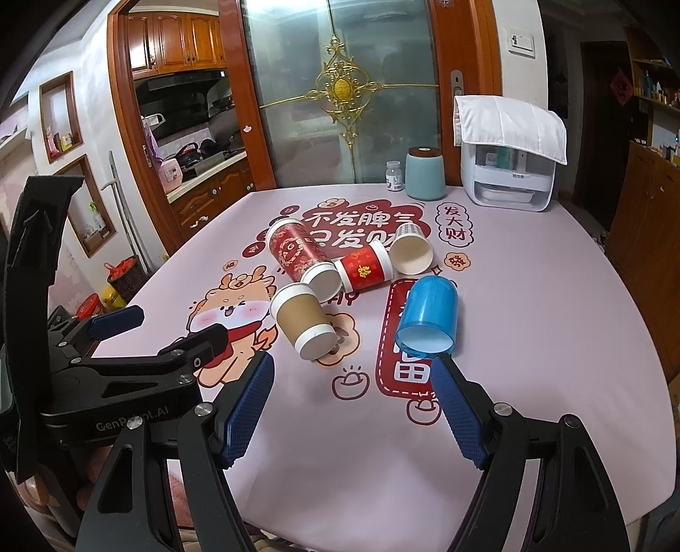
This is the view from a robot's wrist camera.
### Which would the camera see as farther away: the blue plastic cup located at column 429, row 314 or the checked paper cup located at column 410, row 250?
checked paper cup

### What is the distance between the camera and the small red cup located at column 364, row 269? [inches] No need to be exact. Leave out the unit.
15

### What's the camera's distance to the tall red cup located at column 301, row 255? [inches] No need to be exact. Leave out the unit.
16

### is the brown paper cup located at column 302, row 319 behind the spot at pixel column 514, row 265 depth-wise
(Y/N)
N

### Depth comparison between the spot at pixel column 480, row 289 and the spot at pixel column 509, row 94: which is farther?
spot at pixel column 509, row 94

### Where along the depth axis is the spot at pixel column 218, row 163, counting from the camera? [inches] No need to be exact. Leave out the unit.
64

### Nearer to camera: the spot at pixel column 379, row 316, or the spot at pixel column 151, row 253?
spot at pixel column 379, row 316

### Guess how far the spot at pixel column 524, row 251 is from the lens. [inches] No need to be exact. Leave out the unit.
18

